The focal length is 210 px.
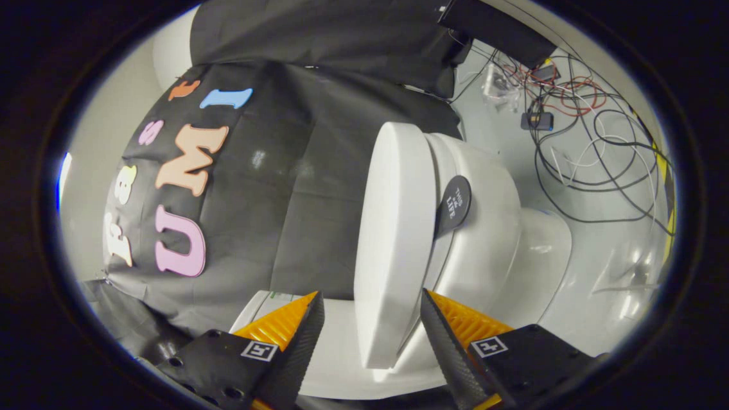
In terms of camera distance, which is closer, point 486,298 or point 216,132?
point 486,298

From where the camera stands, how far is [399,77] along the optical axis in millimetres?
844

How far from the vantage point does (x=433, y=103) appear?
2.993 feet

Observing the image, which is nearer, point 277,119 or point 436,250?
point 436,250

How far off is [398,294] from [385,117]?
876 mm

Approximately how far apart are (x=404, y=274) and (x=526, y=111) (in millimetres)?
553

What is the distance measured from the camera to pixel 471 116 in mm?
675

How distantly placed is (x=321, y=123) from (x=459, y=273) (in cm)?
82.5

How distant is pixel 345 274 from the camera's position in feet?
2.19

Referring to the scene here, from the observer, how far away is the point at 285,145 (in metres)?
0.73

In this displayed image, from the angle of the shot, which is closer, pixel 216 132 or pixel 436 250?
pixel 436 250

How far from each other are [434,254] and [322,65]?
3.617 ft

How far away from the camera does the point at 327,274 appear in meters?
0.66

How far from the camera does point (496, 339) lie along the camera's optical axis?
60 mm

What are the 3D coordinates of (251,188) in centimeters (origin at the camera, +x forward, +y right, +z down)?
(66.7, -39.9, -6.9)

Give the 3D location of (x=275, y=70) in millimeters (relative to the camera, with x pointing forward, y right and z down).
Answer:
(775, -459, -784)

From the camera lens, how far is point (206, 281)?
0.56 m
